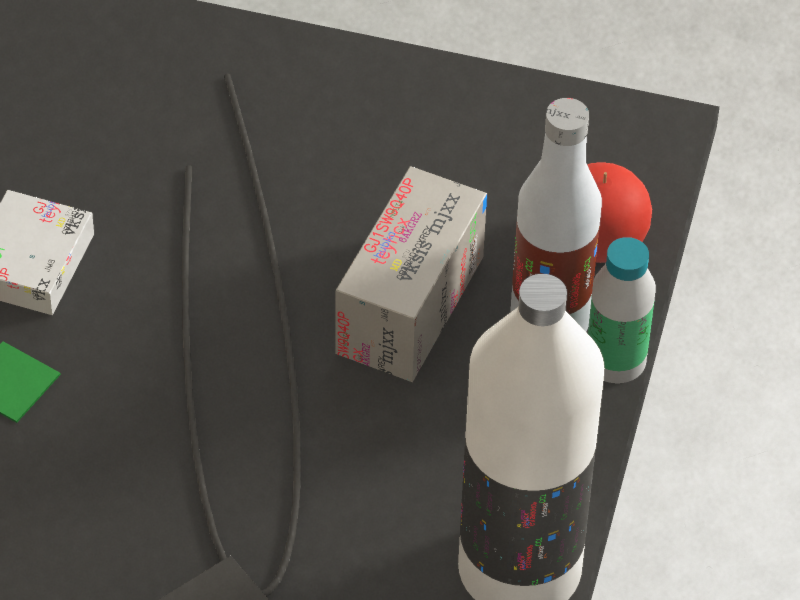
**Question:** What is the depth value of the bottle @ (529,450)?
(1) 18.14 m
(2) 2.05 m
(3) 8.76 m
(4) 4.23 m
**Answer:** (2) 2.05 m

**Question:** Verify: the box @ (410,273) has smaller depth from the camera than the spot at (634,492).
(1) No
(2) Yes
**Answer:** (2) Yes

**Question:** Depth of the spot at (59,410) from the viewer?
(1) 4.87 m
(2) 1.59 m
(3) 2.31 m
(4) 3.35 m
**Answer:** (3) 2.31 m

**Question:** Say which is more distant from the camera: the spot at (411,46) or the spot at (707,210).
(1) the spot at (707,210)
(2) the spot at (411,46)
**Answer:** (1) the spot at (707,210)

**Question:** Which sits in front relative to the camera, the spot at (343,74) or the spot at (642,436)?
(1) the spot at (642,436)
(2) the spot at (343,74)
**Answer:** (2) the spot at (343,74)

